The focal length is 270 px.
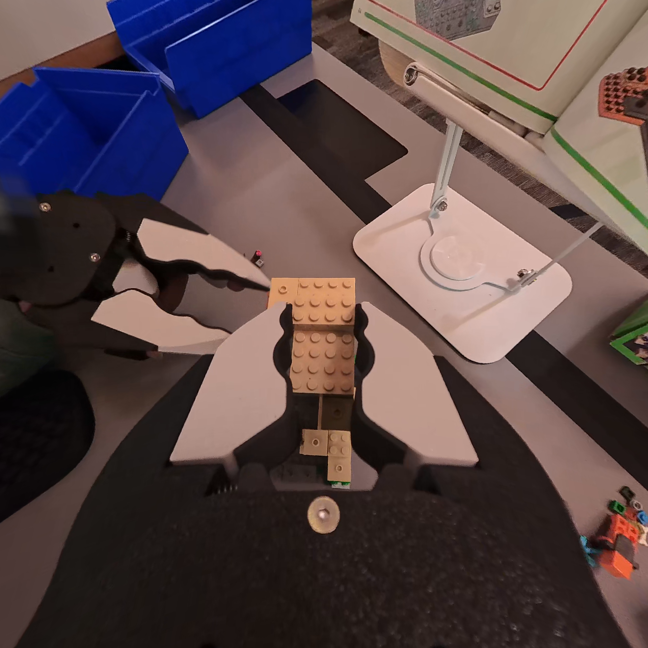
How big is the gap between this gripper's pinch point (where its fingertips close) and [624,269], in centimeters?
39.5

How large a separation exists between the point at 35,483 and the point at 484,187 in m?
0.626

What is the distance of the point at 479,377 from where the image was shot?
0.941 feet

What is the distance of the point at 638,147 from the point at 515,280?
0.219m

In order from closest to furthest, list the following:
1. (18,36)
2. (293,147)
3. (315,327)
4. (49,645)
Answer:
(49,645) → (315,327) → (293,147) → (18,36)

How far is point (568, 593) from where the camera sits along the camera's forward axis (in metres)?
0.044

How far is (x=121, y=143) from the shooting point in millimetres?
333

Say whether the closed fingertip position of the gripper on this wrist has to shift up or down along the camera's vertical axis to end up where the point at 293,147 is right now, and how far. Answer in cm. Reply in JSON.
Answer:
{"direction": "up", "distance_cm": 27.6}

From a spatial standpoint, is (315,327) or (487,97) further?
(487,97)

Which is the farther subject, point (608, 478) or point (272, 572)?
point (608, 478)

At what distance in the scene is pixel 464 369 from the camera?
29.2cm

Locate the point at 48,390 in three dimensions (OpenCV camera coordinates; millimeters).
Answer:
(-305, 74, 301)

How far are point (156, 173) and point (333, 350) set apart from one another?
427 millimetres

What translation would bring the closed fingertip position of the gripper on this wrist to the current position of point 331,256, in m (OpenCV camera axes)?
(0.010, -0.080, 0.214)

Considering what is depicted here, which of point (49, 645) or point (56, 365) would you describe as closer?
point (49, 645)

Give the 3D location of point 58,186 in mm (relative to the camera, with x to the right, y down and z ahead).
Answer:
(-432, -223, 441)

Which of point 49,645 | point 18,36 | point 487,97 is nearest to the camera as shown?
point 49,645

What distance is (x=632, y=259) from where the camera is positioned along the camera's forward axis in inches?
43.01

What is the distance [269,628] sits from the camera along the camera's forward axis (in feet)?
0.124

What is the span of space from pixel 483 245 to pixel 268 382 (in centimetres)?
35.4

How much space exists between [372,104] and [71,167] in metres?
0.516

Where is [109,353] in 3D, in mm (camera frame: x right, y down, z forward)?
(-238, 33, 302)

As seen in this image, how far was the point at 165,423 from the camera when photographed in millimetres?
70

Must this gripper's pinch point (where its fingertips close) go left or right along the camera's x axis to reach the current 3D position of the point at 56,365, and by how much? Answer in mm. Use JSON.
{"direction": "left", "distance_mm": 324}

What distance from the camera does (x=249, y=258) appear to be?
368 mm

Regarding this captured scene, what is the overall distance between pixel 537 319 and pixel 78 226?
0.410m

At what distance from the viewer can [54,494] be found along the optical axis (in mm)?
279
